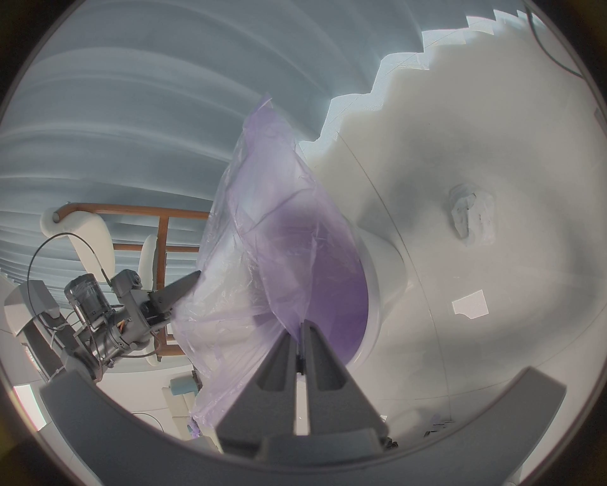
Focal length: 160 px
**which is deeper the spot at pixel (360,139) or the spot at pixel (182,262)**
the spot at pixel (182,262)

**With the spot at pixel (441,329) as zero, what's the depth of the spot at pixel (156,187)?**
about 156 millimeters

**What depth does the camera see the spot at pixel (211,140) at?**
about 347 millimeters

**How much distance separates the camera from the spot at pixel (357,376)?**
about 338 millimeters

